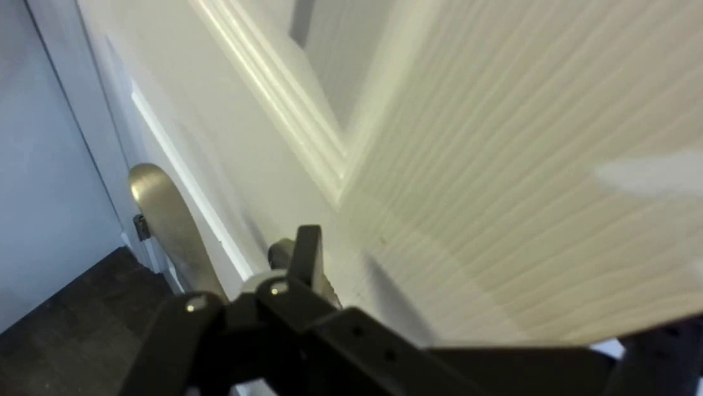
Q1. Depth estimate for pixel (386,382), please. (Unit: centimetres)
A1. 7.8cm

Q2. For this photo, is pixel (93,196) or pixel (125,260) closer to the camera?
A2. pixel (93,196)

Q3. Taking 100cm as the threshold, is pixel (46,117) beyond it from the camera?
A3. no

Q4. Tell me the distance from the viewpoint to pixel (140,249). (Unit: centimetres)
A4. 105.0cm

